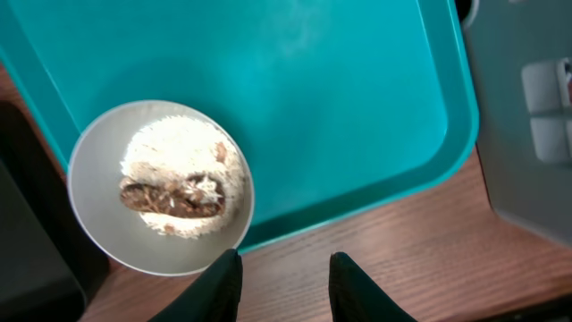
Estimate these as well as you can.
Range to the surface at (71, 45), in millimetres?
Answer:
I'd say 207 mm.
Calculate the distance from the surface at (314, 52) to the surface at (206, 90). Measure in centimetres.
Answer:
That's roughly 8.4 cm.
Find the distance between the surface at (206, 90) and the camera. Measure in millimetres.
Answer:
The depth is 215 mm.
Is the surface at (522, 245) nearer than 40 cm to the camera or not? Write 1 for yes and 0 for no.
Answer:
1
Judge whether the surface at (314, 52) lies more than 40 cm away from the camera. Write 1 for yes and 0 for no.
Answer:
0
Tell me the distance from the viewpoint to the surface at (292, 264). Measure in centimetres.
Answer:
Maybe 24.9 cm.
